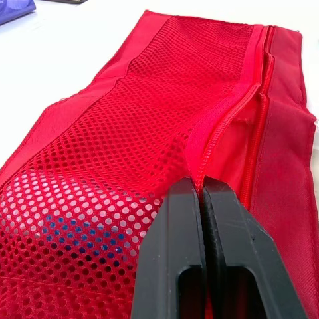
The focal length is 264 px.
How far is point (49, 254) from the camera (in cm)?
9.9
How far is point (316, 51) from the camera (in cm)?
26.4
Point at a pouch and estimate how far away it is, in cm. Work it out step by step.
Position in the image: (125, 133)
Edge pixels: (3, 164), (310, 164)
Apparent size = 310 - 3 = 307 px
True size: about 18.4 cm
Depth = focal length * true size / apparent size = 264 * 18.4 / 307 = 15.8 cm
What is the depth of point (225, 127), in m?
0.123
